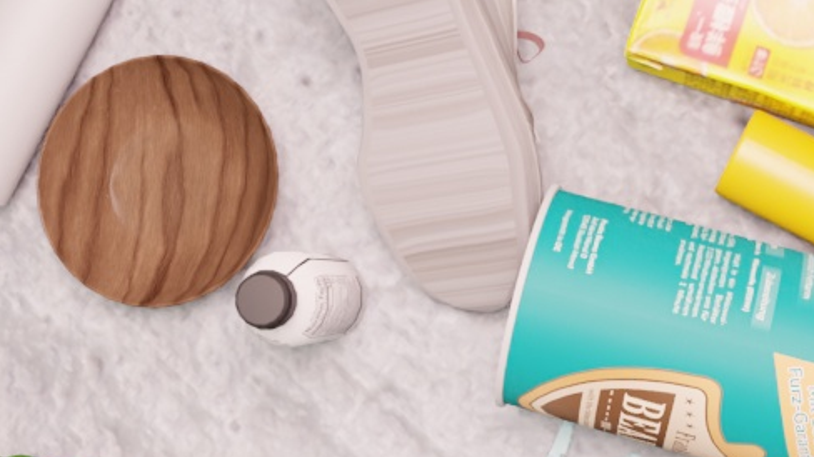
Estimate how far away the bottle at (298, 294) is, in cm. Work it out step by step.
Edges: (234, 299), (363, 299)
Actual size ~ 5.7 cm
Apparent size = 363 - 234 = 129 px
Focal length ~ 1530 px
Distance = focal length * actual size / apparent size = 1530 * 5.7 / 129 = 67.6 cm
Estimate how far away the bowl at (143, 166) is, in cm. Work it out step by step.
Edges: (157, 54), (157, 308)
Actual size ~ 12.2 cm
Apparent size = 308 - 54 = 254 px
Distance = focal length * actual size / apparent size = 1530 * 12.2 / 254 = 73.5 cm
